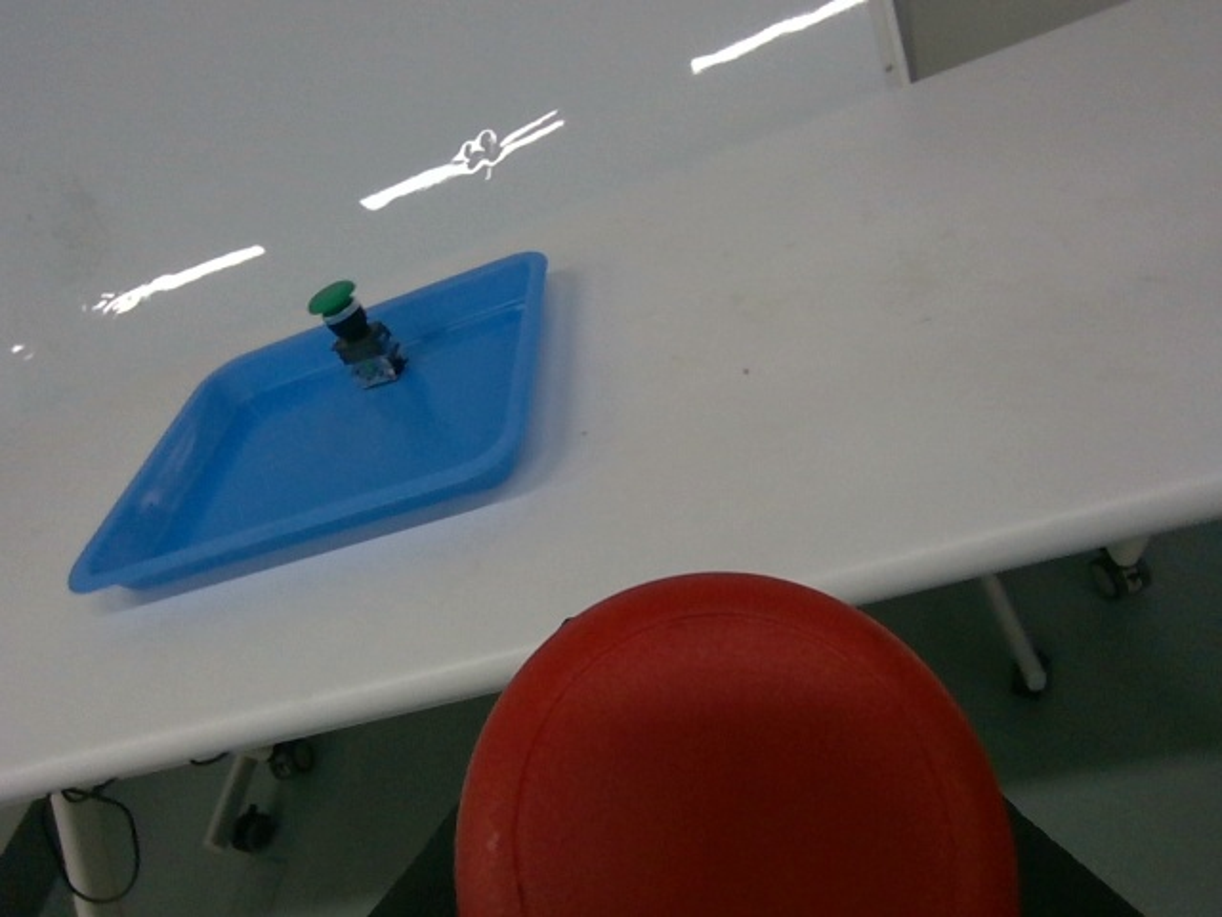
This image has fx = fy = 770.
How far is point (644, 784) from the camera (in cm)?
6.6
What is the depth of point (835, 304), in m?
0.47
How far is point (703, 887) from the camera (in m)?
0.06
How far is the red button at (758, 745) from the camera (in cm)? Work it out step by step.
Actual size ~ 4.5 cm
Edges: (476, 745), (980, 745)
Apparent size = 980 - 476 = 504 px
Distance = focal length * actual size / apparent size = 770 * 4.5 / 504 = 6.9 cm
